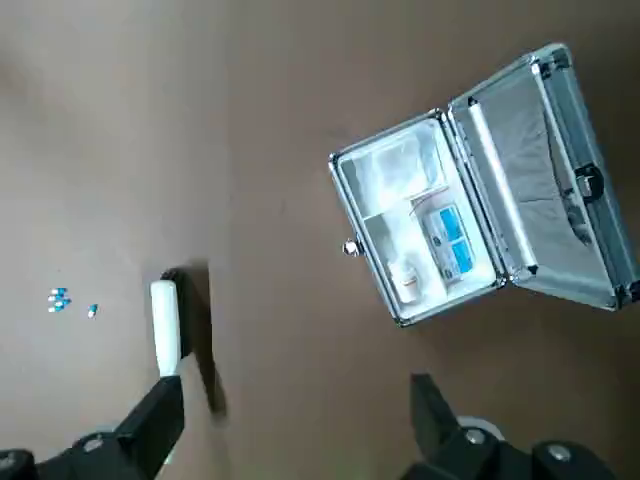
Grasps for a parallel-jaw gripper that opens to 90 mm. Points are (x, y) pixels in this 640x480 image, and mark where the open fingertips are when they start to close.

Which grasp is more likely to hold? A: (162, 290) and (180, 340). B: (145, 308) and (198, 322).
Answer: B

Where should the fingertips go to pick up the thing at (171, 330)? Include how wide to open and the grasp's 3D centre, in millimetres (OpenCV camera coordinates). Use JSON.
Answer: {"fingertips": [[148, 330], [194, 310]], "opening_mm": 85, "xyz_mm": [-243, 128, 625]}

